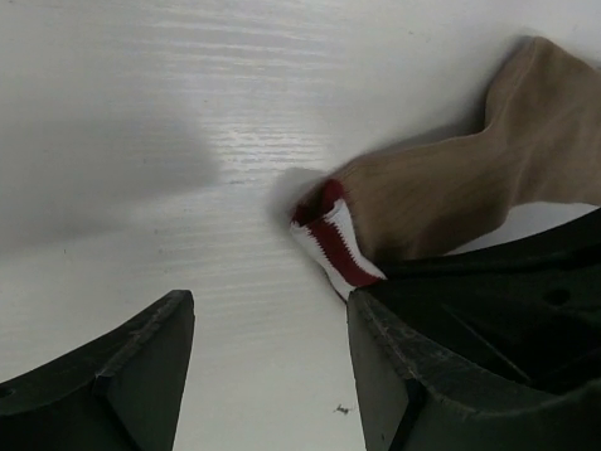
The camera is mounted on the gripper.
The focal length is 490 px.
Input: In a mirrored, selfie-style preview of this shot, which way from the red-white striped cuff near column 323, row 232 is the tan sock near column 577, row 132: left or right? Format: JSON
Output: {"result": "left"}
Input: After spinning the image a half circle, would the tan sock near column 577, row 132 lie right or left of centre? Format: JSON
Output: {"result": "left"}
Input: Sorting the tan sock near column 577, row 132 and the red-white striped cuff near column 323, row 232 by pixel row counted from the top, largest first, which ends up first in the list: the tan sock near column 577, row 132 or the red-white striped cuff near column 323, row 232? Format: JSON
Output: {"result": "the red-white striped cuff"}
